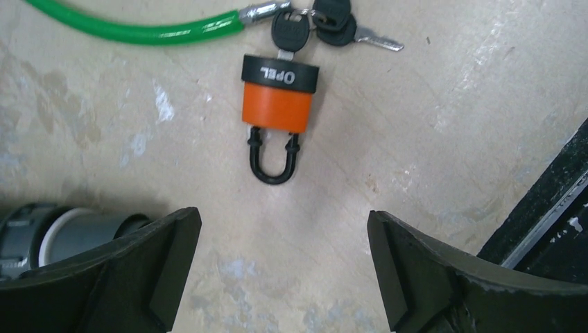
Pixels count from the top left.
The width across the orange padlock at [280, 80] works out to 0.041 meters.
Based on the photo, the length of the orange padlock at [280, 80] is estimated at 0.083 meters.
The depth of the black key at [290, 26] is 0.174 meters.
